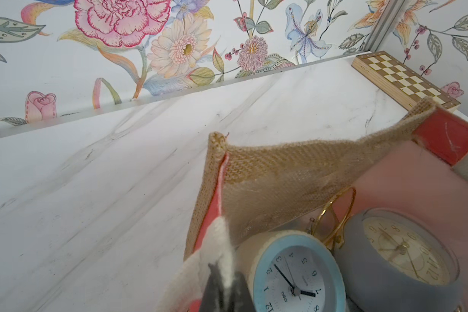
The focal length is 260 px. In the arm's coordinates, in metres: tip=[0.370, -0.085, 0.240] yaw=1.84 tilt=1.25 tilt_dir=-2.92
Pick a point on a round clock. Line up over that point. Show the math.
Round clock: at (285, 262)
Where the gripper would land: (228, 288)
Gap right in the image ≈ 0.054 m
Gap up in the image ≈ 0.043 m
Image right, in the arm's axes = (cos(yaw), sin(yaw)) = (cos(1.84), sin(1.84)) = (-0.266, 0.964)
Image up, in the arm's axes = (-sin(yaw), cos(yaw)) = (-0.964, -0.266)
Move = gap right * image right + gap up * image up = 0.054 * (-0.266, 0.964) + 0.043 * (-0.964, -0.266) = (-0.056, 0.041) m
Goal = tip + move = (0.370, -0.085) + (-0.056, 0.041) = (0.314, -0.044) m
Distance to move = sqrt((-0.056)^2 + 0.041^2) = 0.069 m
Lined up before the move (within 0.02 m)? 0.069 >= 0.02, so no
